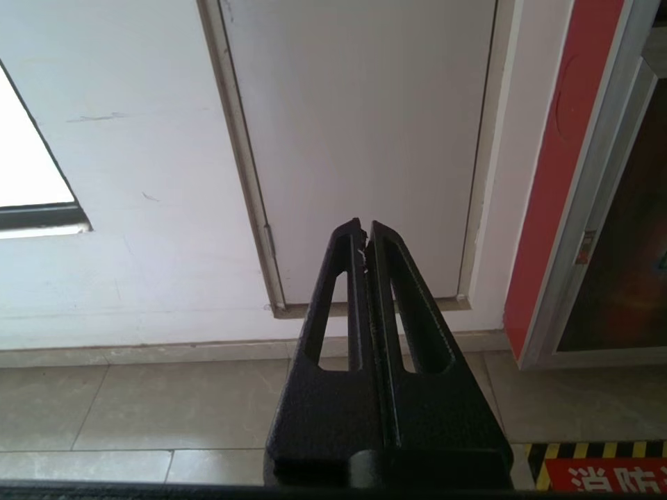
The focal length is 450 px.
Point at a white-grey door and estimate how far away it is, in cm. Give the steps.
Pixel: (366, 139)
Endpoints: (251, 152), (475, 152)
Apparent span = 475 - 251 = 224 px
Physical span ~ 48.2 cm
Depth = focal length * physical span / apparent span = 450 * 48.2 / 224 = 96.8 cm
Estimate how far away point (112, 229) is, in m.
1.093
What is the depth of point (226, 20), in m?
0.817
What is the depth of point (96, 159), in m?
0.973
